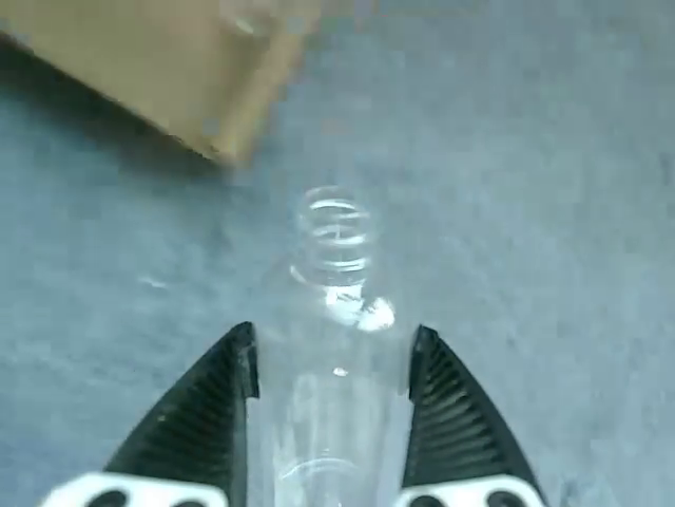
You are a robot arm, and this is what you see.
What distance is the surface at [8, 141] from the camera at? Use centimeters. About 20.5 centimeters
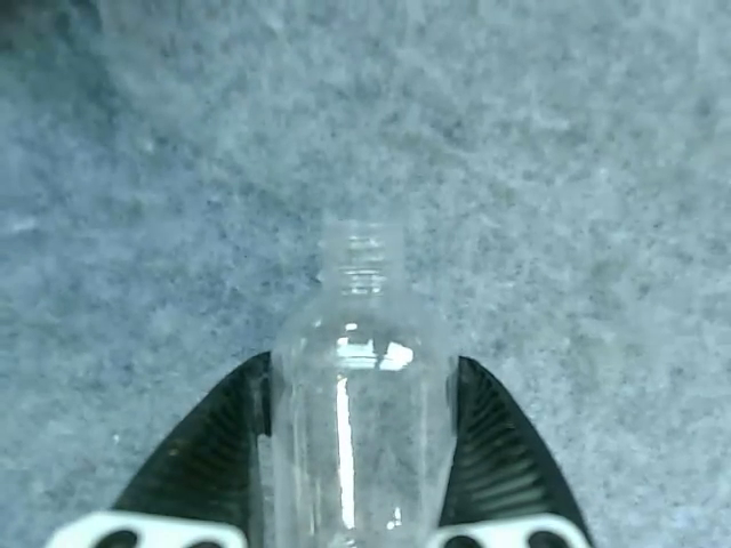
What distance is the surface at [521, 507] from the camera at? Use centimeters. About 8.3 centimeters
